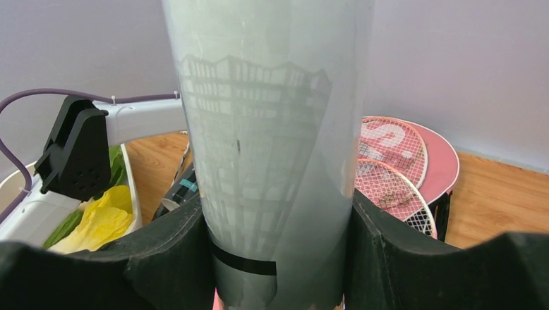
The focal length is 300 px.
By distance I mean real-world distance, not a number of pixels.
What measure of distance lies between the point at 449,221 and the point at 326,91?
555mm

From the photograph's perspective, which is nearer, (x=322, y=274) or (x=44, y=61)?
(x=322, y=274)

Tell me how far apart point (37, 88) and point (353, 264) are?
0.820m

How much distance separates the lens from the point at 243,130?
73 millimetres

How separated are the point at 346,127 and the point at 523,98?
2.052 feet

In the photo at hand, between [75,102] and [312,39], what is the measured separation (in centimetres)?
44.9

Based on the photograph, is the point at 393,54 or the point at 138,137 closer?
the point at 138,137

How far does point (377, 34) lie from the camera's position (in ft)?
1.989

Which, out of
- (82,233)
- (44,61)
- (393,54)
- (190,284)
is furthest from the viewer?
(44,61)

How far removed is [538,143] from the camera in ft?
1.840

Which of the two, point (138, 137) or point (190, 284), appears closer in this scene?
point (190, 284)

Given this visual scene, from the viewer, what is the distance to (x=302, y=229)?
0.087 metres

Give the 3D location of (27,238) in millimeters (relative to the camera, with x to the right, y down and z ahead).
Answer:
(-327, 111, 404)

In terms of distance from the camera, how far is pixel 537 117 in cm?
53.4

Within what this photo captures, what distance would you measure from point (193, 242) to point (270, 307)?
0.112ft

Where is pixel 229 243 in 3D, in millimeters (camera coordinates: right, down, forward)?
(-14, 27, 93)

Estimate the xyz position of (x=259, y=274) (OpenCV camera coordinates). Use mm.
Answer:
(-5, 37, 94)

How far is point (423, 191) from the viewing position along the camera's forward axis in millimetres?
532

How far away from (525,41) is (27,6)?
3.055ft

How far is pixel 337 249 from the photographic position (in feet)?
0.330

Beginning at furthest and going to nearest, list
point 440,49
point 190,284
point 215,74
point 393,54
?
1. point 393,54
2. point 440,49
3. point 190,284
4. point 215,74

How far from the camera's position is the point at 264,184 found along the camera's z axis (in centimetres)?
7.9

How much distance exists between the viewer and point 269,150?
0.075 metres
